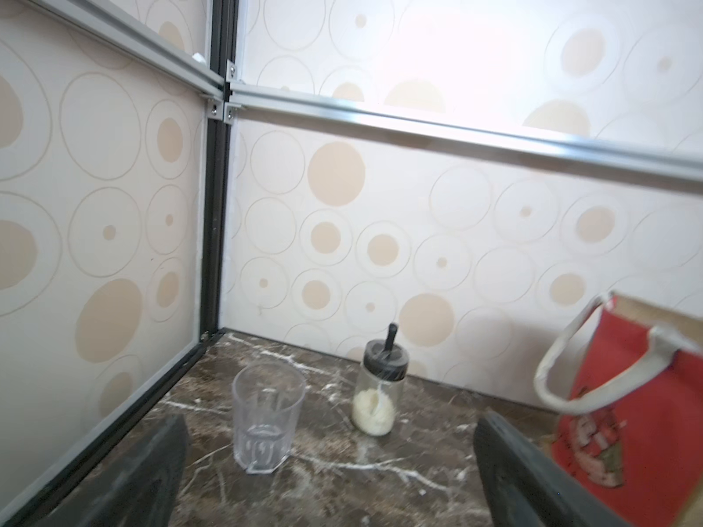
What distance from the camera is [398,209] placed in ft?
1.789

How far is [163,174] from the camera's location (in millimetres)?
416

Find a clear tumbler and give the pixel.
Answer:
(265, 424)

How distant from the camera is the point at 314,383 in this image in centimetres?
49.2

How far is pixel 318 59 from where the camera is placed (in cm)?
48.8

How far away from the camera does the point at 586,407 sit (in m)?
0.328

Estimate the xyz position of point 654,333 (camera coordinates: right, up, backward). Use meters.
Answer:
(0.269, -0.059, -0.284)

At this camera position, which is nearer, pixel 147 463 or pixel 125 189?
pixel 147 463

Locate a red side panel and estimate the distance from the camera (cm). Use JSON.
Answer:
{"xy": [651, 433], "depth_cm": 28.9}

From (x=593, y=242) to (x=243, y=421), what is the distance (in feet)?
1.997

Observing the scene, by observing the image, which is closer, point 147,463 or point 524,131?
point 147,463

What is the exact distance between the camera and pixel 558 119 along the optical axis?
19.25 inches

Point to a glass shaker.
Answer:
[377,392]

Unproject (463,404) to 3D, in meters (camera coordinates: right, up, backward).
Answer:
(0.192, -0.229, -0.528)

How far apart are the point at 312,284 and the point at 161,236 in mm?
276

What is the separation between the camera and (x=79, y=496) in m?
0.059

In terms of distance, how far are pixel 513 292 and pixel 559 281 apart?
7.7 centimetres

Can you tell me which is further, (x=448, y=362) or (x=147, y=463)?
(x=448, y=362)

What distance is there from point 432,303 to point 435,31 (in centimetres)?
42.8

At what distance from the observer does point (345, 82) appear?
1.623 ft
